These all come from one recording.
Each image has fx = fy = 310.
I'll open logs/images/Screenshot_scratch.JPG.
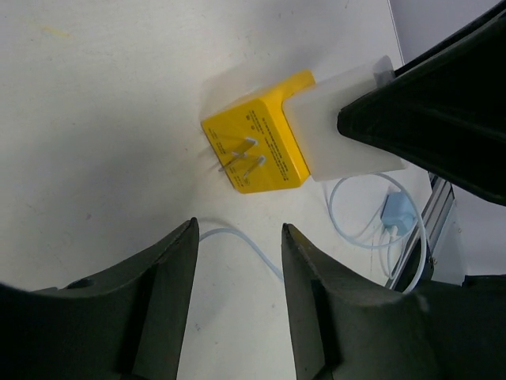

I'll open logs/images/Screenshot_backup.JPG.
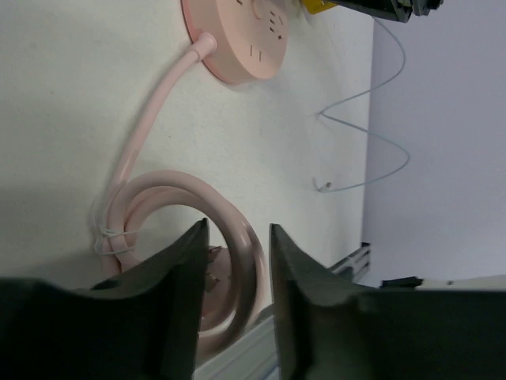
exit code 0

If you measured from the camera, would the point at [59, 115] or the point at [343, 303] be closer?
I'd say the point at [343, 303].

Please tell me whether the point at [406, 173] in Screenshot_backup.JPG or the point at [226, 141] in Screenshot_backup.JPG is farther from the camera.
It's the point at [406, 173] in Screenshot_backup.JPG.

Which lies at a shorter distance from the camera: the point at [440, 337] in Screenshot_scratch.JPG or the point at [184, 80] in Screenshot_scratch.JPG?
That's the point at [440, 337] in Screenshot_scratch.JPG.

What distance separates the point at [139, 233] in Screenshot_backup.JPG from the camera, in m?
About 0.184 m.

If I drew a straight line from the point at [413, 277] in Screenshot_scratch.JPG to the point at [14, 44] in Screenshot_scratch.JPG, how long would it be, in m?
0.496 m

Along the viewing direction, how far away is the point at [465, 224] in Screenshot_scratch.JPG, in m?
About 0.637 m.

